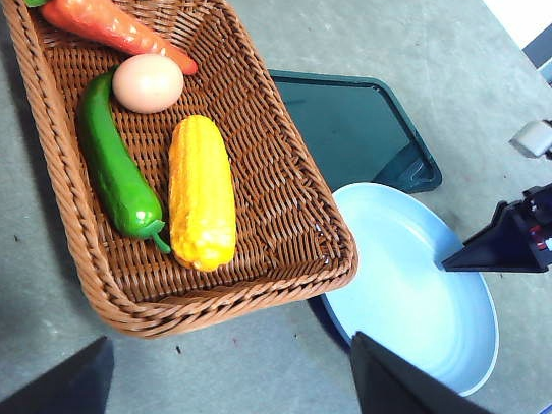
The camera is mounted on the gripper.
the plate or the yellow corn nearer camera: yellow corn
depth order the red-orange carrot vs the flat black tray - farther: flat black tray
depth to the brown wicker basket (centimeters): 27
